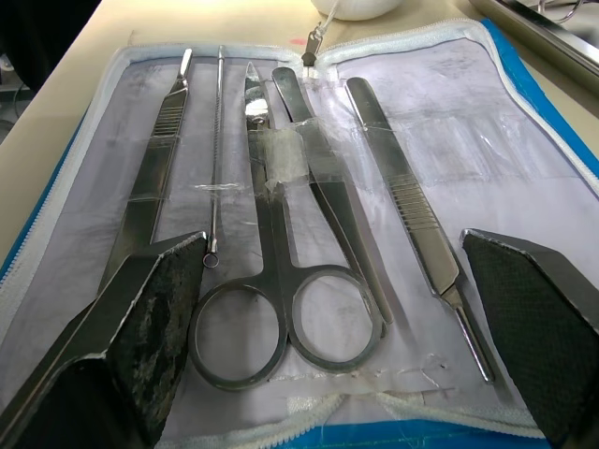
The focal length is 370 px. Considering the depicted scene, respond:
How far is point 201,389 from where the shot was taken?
8.0cm

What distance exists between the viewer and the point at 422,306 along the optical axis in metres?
0.090

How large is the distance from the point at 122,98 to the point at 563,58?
0.605 feet

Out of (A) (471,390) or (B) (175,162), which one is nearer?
(A) (471,390)

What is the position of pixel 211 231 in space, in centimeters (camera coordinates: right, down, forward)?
(-2.5, 0.3, 10.6)

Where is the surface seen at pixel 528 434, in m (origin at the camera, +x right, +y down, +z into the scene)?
(0.046, 0.042, 0.072)

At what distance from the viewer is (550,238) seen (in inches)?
3.91

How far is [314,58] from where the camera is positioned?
0.521 feet

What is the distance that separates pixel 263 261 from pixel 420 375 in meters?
0.047

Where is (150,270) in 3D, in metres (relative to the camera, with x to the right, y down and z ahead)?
(-0.028, 0.009, 0.068)

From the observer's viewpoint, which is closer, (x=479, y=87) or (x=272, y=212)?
(x=272, y=212)

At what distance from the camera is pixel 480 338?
0.085 meters

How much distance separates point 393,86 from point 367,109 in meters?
0.021

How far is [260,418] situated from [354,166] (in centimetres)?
7.7

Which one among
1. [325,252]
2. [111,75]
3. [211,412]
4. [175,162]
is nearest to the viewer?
[211,412]

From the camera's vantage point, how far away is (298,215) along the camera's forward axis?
10.8 cm

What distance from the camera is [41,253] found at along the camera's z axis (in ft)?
0.319

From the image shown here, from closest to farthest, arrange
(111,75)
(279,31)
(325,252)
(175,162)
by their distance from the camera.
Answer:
(325,252) → (175,162) → (111,75) → (279,31)

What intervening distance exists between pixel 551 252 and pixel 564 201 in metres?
0.046

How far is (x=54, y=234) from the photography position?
0.332 ft

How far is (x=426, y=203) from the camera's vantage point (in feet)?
0.359

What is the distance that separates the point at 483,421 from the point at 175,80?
15.5cm

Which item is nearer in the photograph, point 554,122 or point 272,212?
point 272,212
